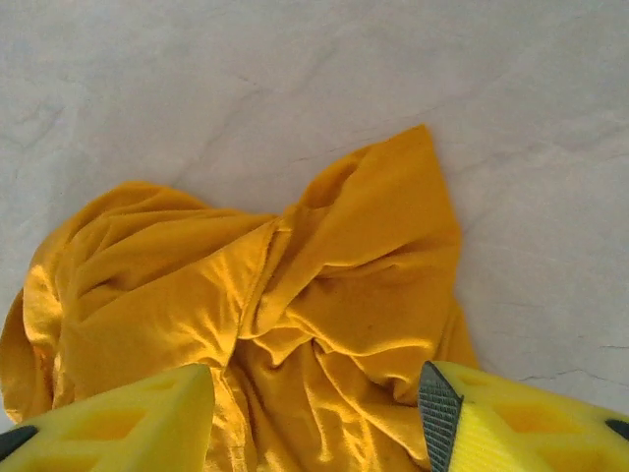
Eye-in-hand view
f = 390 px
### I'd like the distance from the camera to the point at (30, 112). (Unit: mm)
Around 359 mm.

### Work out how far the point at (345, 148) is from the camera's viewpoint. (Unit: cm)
Around 24.7 cm.

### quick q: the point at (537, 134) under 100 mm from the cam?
No.

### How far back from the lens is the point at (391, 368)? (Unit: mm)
Around 210 mm.

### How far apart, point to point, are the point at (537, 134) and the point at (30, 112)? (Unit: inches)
Around 16.5 in.

